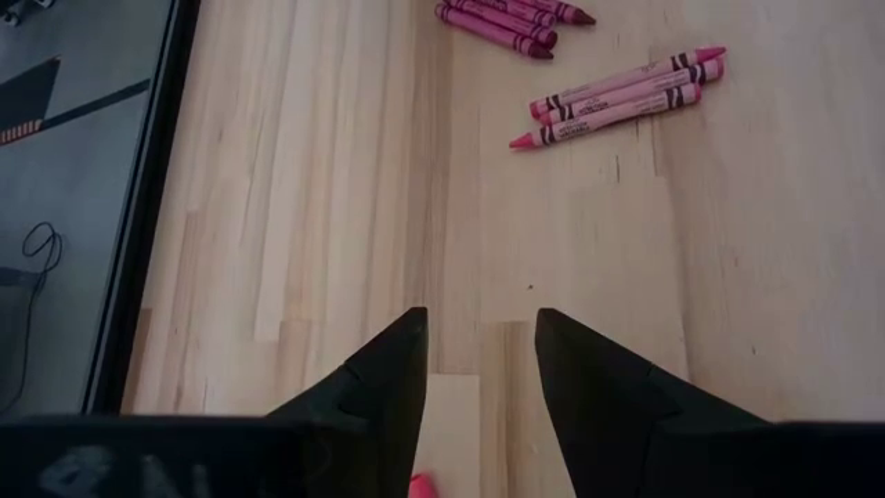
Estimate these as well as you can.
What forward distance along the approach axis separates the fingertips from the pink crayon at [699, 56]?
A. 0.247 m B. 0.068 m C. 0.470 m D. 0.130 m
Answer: D
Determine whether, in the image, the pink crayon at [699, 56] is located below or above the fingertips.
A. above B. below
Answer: A
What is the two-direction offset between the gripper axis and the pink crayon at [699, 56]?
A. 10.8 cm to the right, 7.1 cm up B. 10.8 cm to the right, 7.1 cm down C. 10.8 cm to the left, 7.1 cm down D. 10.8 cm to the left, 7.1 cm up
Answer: A
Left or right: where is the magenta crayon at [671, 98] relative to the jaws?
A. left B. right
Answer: B
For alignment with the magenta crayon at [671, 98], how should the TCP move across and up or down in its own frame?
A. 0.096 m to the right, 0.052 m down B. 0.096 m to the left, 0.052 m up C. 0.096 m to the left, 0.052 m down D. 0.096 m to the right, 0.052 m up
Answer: D
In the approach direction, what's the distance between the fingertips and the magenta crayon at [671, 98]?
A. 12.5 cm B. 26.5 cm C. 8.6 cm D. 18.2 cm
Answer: A
